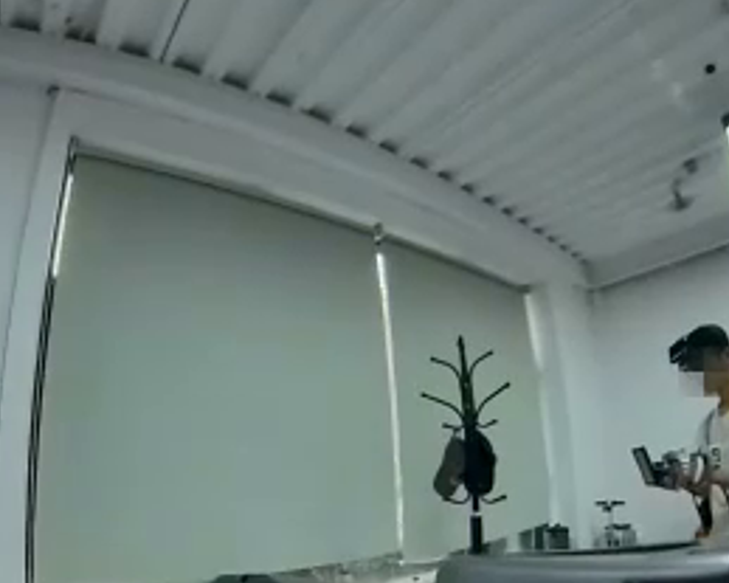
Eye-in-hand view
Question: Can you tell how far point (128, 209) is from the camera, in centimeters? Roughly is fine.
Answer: 157 cm

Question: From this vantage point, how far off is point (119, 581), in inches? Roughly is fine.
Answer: 42 in

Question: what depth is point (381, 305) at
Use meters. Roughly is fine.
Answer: 2.33 m

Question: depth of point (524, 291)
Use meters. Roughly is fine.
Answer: 3.51 m

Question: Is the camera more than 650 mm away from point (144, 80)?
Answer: Yes

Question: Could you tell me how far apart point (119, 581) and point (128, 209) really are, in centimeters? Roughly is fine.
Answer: 145 cm

